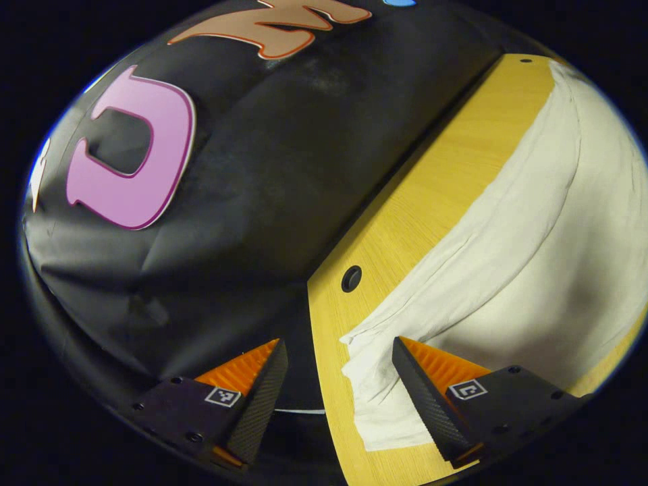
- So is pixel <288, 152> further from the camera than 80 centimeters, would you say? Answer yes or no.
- no
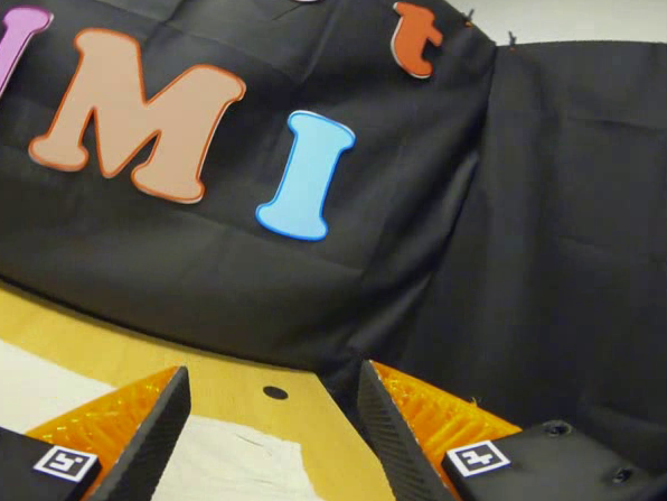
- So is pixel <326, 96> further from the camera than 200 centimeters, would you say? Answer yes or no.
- no
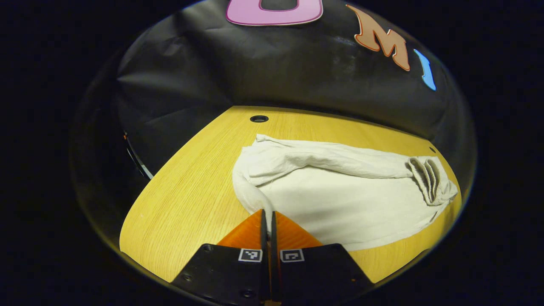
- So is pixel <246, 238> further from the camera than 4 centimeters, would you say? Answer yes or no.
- yes
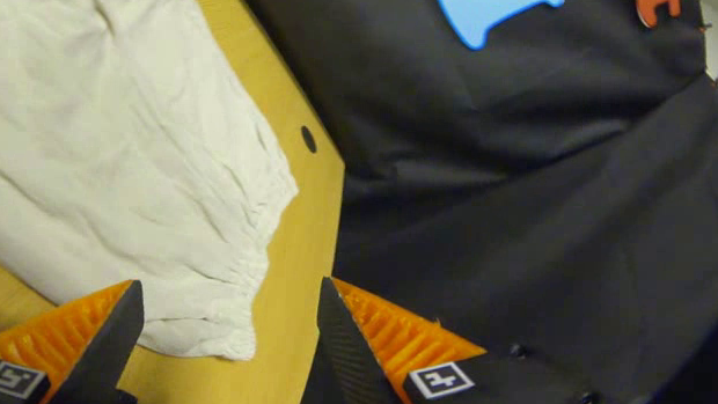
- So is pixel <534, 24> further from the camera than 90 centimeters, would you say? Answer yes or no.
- no
